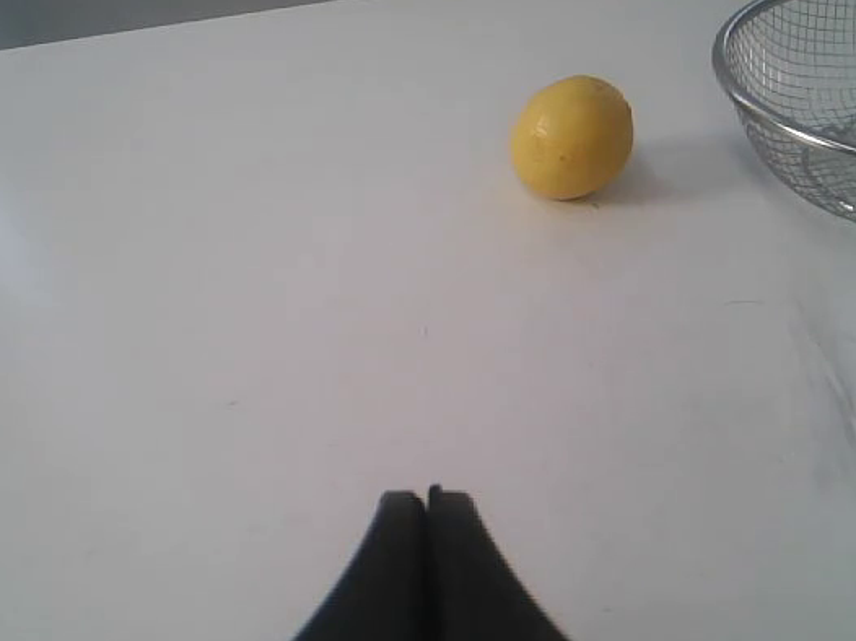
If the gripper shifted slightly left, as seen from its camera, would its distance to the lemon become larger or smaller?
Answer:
Larger.
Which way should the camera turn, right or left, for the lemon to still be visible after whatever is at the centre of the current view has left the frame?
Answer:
Right.
